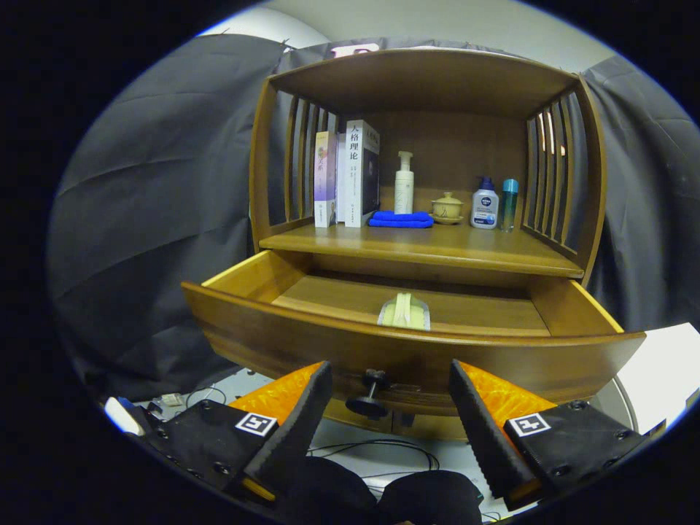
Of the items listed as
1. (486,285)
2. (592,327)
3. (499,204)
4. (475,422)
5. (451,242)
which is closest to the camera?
(475,422)

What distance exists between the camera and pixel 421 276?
442mm

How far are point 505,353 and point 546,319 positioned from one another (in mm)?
248

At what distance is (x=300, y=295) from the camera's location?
16.56 inches

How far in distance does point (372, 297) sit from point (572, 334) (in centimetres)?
31.7

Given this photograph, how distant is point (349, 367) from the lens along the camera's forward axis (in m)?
0.168

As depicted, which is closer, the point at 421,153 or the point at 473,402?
the point at 473,402

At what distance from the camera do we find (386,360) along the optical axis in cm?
15.0

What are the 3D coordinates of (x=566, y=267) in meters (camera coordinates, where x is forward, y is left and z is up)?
(0.220, -0.281, -0.005)

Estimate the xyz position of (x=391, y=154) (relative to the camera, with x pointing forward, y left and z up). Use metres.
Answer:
(0.581, -0.097, 0.338)

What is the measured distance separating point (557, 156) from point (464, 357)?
1.466 ft

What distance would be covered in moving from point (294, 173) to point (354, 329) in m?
0.461

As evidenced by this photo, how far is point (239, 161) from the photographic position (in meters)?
0.858

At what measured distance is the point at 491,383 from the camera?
0.092 metres

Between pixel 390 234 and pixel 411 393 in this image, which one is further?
pixel 390 234

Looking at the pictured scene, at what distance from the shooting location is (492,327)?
0.285 metres

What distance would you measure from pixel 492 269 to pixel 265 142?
0.434m

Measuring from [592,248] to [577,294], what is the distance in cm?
7.6

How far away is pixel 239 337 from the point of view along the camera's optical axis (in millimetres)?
214

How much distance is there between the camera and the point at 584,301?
0.173 m

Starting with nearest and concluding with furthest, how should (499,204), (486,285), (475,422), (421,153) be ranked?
1. (475,422)
2. (486,285)
3. (499,204)
4. (421,153)

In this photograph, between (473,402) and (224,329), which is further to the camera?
(224,329)

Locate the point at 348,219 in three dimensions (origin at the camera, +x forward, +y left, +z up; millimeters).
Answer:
(486, 4, 102)
